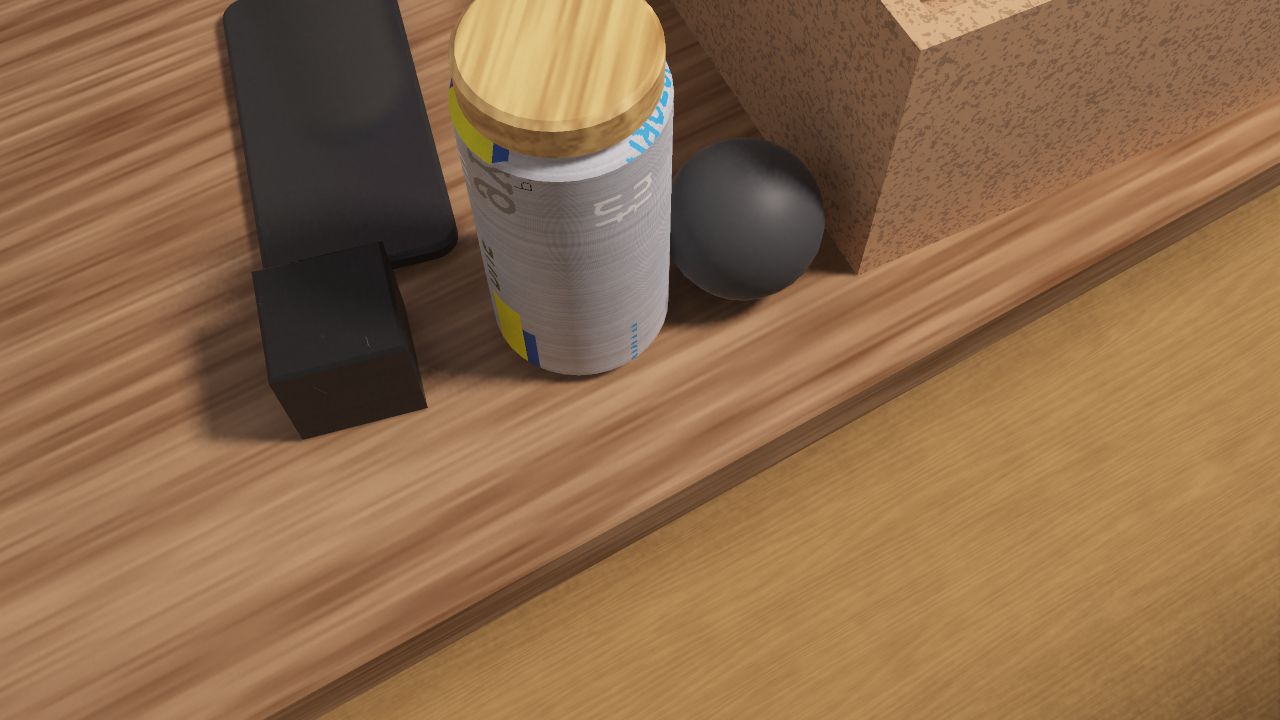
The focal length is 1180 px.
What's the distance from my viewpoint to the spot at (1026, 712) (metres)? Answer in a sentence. The spot at (1026, 712) sits about 1.268 m away.
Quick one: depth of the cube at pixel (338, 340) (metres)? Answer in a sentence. The camera is 0.385 m from the cube at pixel (338, 340).
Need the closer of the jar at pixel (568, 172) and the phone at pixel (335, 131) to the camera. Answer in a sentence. The jar is closest.
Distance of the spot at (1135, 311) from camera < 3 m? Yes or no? Yes.
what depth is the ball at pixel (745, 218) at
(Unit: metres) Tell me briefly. 0.397 m or so.
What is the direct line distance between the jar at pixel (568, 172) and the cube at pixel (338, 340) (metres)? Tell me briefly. Best guess: 0.110 m.
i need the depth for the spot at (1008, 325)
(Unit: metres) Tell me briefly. 0.457 m.
